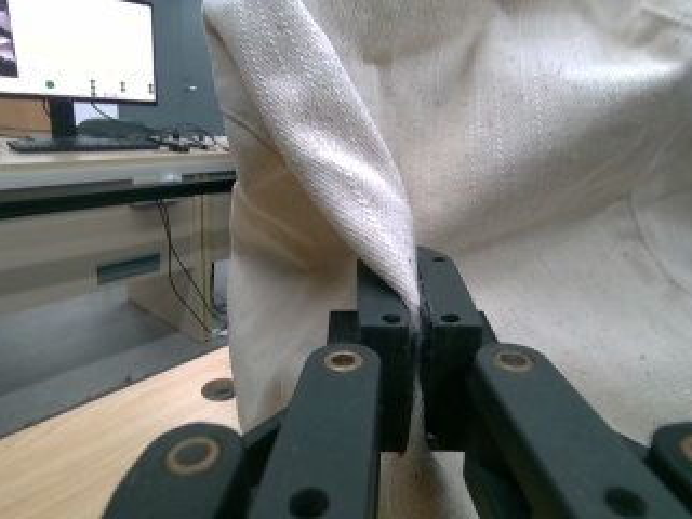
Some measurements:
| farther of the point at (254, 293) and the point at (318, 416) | the point at (254, 293) |
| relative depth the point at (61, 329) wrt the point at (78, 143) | 0.3 m |
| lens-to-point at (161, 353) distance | 1.8 m |
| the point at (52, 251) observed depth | 1.4 m |
